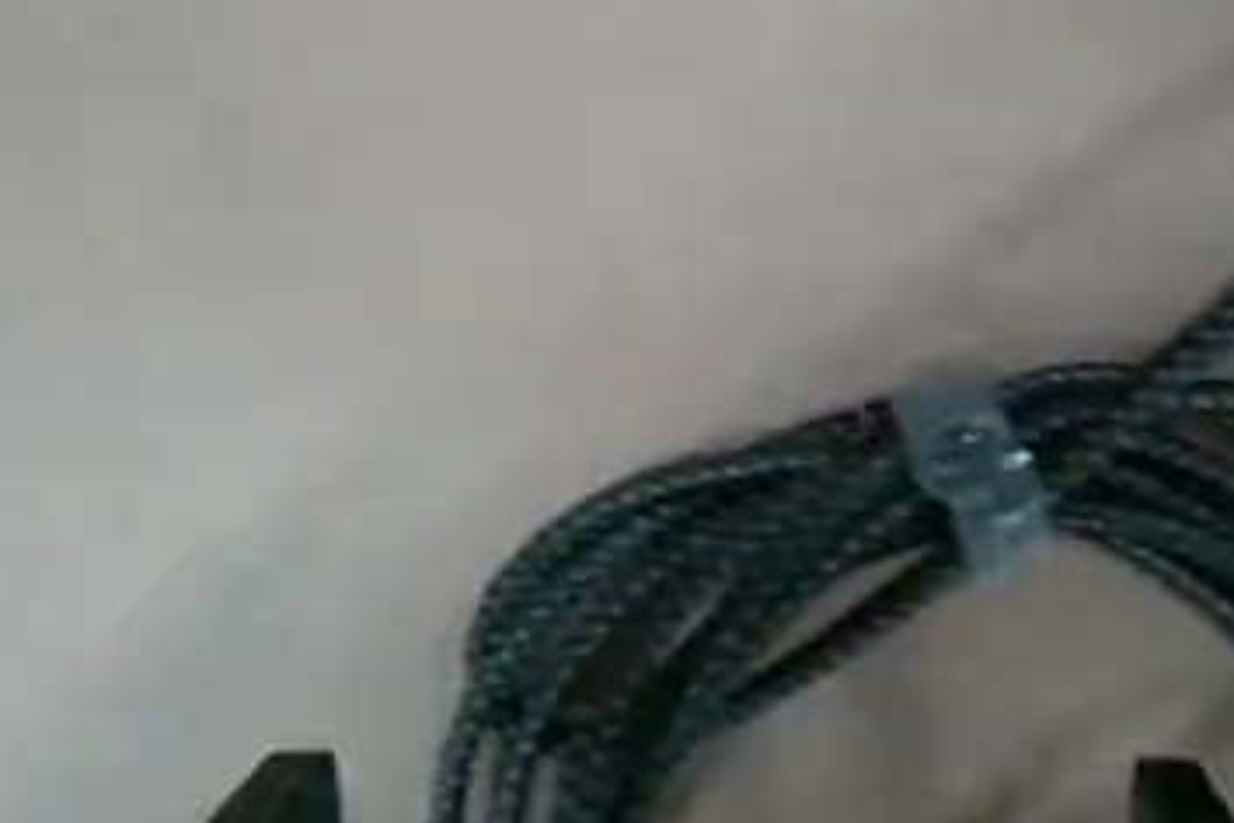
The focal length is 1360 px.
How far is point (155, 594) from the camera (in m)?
0.186
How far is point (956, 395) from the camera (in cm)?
17.0
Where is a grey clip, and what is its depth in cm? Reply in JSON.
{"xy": [967, 458], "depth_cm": 16.6}
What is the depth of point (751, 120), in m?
0.175
